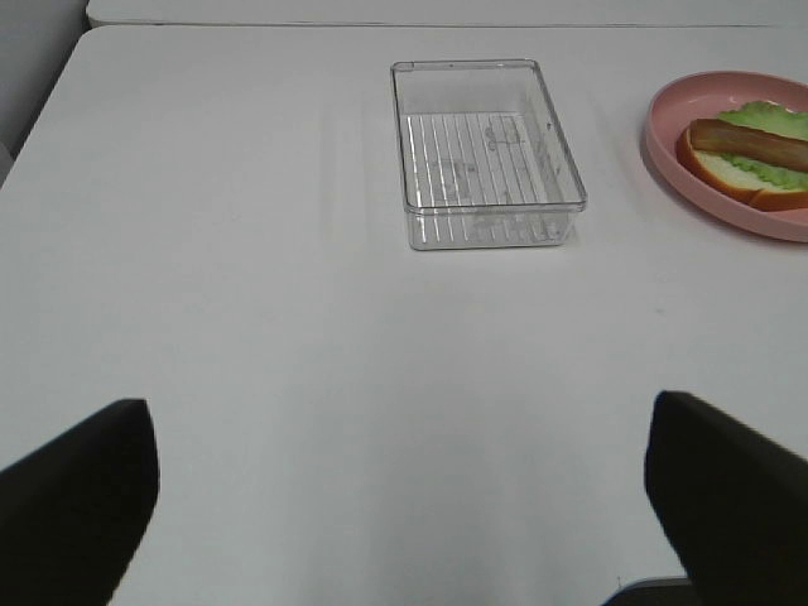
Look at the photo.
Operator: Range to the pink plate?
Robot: 59.6cm
